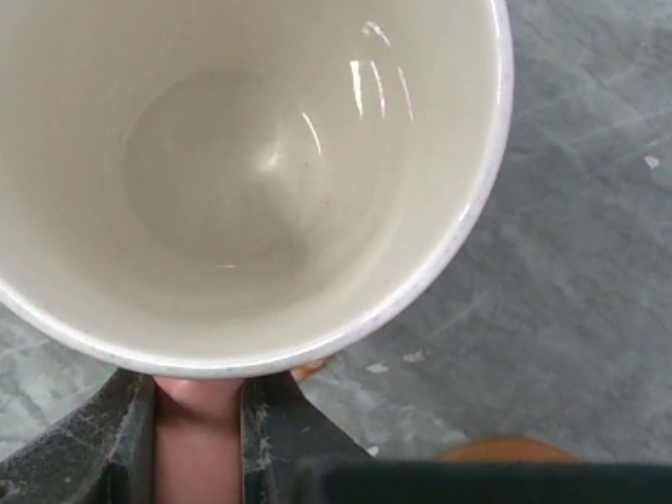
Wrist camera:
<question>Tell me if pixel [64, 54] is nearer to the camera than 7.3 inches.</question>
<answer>yes</answer>
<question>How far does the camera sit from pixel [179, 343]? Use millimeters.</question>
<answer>109</answer>
